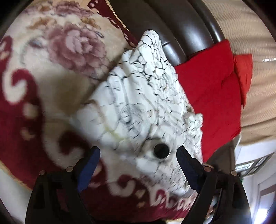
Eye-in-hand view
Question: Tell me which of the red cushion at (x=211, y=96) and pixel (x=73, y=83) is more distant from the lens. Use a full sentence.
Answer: Comparing the red cushion at (x=211, y=96) with pixel (x=73, y=83), the object at greater depth is the red cushion at (x=211, y=96).

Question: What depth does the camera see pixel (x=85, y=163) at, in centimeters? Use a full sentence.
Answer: The estimated depth of pixel (x=85, y=163) from the camera is 7.6 cm.

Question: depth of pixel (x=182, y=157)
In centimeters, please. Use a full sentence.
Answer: In camera coordinates, pixel (x=182, y=157) has a depth of 9.4 cm.

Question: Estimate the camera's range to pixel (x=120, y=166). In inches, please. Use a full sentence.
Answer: The range from the camera to pixel (x=120, y=166) is 5.2 in.

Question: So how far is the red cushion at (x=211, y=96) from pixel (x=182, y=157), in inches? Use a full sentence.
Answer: As the crow flies, the red cushion at (x=211, y=96) to pixel (x=182, y=157) is 20.6 in.

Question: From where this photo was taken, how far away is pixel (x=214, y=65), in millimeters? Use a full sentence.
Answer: Pixel (x=214, y=65) has a depth from the camera of 390 mm.

